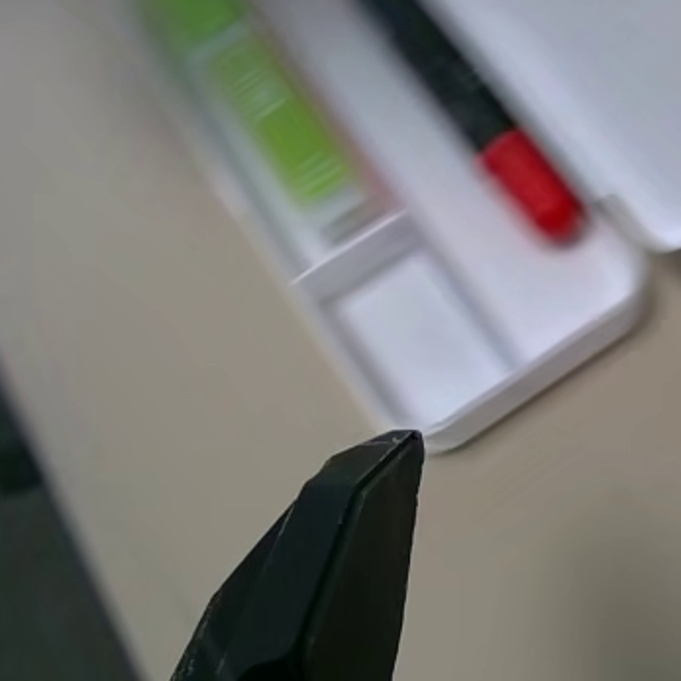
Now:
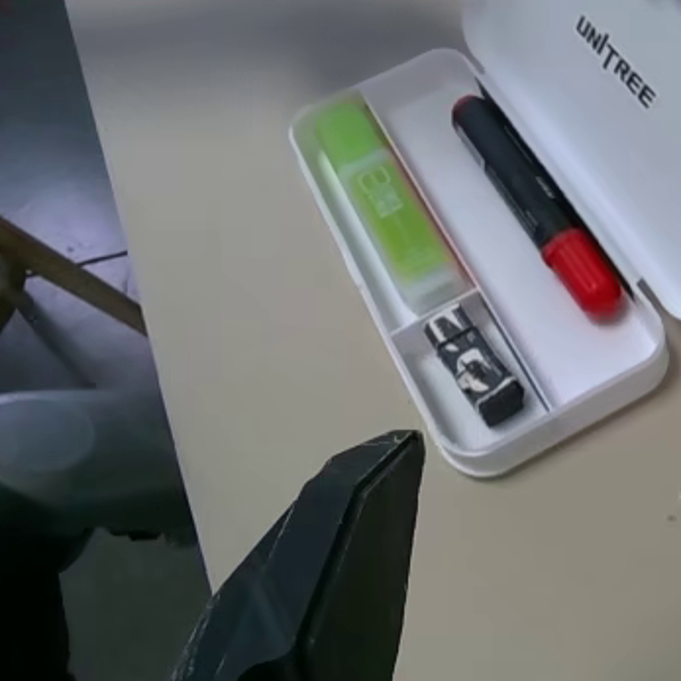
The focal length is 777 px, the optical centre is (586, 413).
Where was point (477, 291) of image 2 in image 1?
[405, 214]
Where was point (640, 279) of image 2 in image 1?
[606, 195]
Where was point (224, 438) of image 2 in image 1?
[103, 423]
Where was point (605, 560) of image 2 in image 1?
[594, 540]
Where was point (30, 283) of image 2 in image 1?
out of view
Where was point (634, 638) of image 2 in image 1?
[638, 629]
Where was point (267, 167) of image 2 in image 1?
[92, 44]
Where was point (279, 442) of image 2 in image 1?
[176, 423]
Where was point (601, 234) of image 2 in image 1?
[550, 134]
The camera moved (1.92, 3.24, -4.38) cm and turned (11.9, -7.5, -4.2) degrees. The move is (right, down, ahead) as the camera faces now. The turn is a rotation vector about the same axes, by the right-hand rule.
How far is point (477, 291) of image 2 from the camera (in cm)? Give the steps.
Match in image 1: (405, 214)
Lens distortion: small
Without the rotation = (405, 214) rotated by (-11.9, 7.5, 4.2) degrees = (522, 374)
Shift in y = 374 − 291 = 83 px
Pixels from centre = 374 − 413 = -39 px
Depth = (focal length × move down − pixels from centre × move ahead) / shift = (777 × 3.24 − (-39) × (-4.38)) / 83 = (2517.48 − 170.82) / 83 = 2346.66 / 83 = 28.3 cm
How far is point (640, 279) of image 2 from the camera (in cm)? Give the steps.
Match in image 1: (606, 195)
Lens distortion: small
Without the rotation = (606, 195) rotated by (-11.9, 7.5, 4.2) degrees = (716, 366)
Shift in y = 366 − 279 = 87 px
Pixels from centre = 366 − 413 = -47 px
Depth = (focal length × move down − pixels from centre × move ahead) / shift = (777 × 3.24 − (-47) × (-4.38)) / 87 = (2517.48 − 205.86) / 87 = 2311.62 / 87 = 26.6 cm
